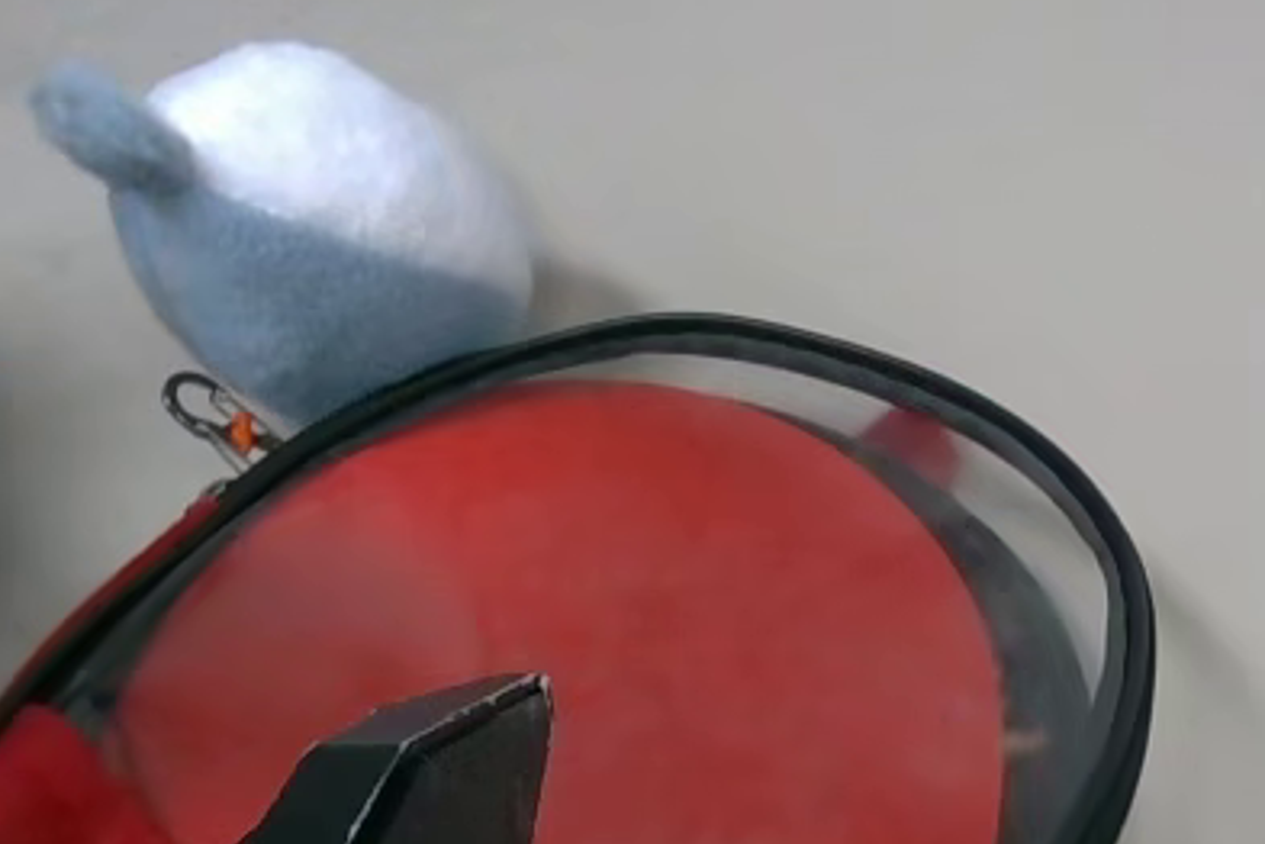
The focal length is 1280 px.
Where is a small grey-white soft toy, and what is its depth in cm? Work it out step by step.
Pixel: (323, 214)
Endpoints: (144, 292), (431, 112)
Apparent span = √((431 − 144)² + (292 − 112)²) = 339 px
Real span ≈ 6.5 cm
Distance from the camera = focal length × real span ÷ apparent span = 1280 × 6.5 ÷ 339 = 24.5 cm
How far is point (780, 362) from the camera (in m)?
0.274
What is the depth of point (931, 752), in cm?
20.7
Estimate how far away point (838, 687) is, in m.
0.214
